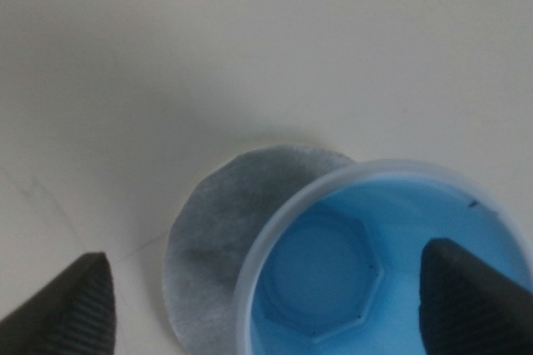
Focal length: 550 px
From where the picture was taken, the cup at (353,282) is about 197mm away.
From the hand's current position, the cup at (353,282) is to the right.
